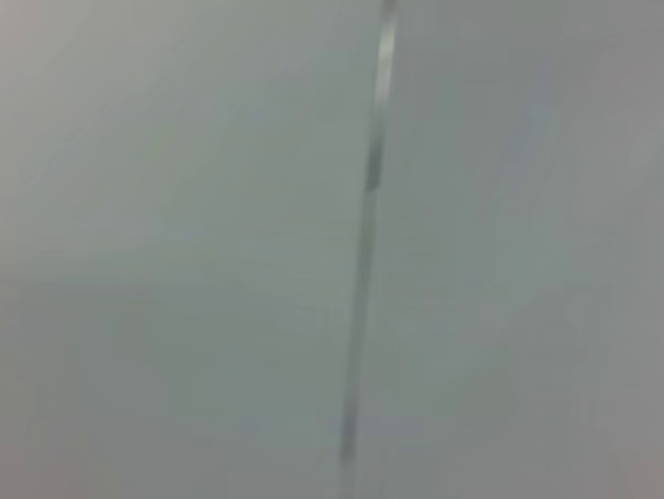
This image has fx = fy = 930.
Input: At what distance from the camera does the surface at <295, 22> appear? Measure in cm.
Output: The camera is 90.4 centimeters from the surface at <295, 22>.
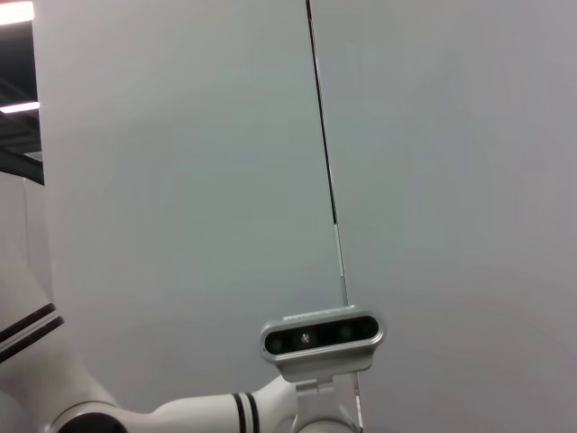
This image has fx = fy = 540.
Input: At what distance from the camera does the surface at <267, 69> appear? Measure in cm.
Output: The camera is 74.6 centimeters from the surface at <267, 69>.
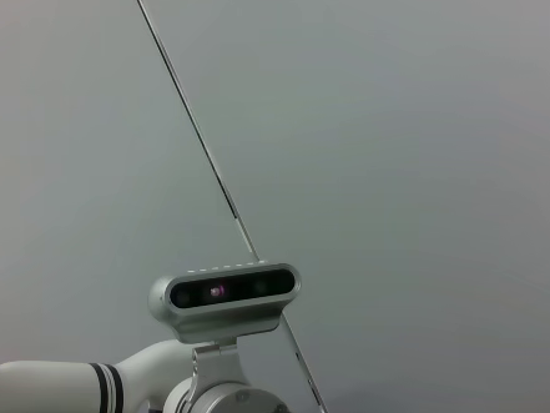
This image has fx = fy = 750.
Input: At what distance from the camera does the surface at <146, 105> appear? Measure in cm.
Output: The camera is 72.9 centimeters from the surface at <146, 105>.
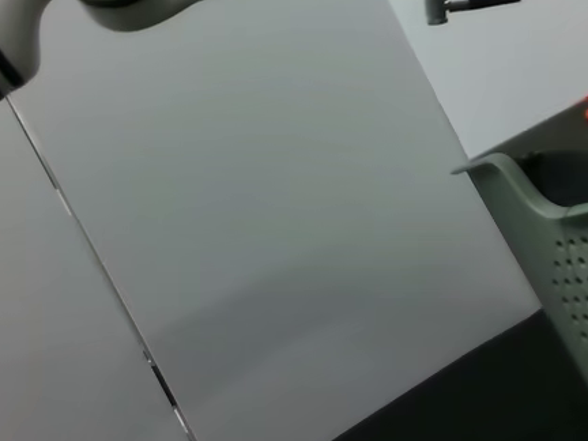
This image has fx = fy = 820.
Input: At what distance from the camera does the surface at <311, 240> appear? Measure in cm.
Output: The camera is 81.5 centimeters from the surface at <311, 240>.
